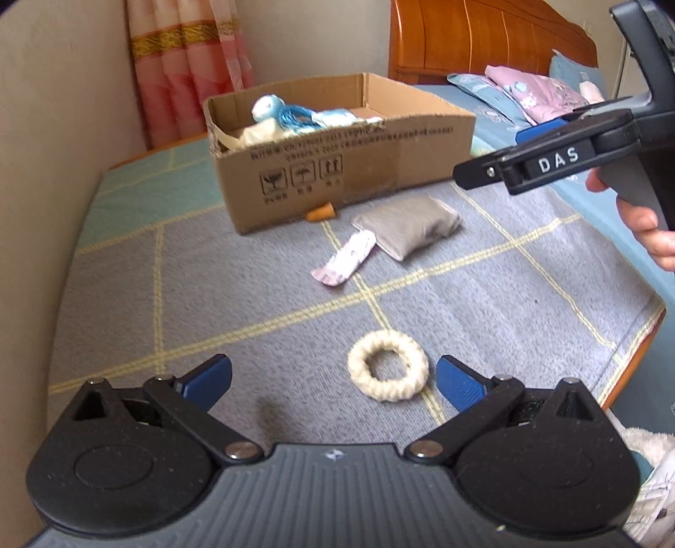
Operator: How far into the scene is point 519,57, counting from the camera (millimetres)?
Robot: Roughly 1049 millimetres.
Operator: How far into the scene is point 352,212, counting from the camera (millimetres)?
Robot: Roughly 275 millimetres.
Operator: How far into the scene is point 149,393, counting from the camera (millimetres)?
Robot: Roughly 78 millimetres.
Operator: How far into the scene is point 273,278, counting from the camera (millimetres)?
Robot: Roughly 226 millimetres.
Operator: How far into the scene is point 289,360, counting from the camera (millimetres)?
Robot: Roughly 182 millimetres.
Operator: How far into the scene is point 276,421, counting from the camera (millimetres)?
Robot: Roughly 157 millimetres.
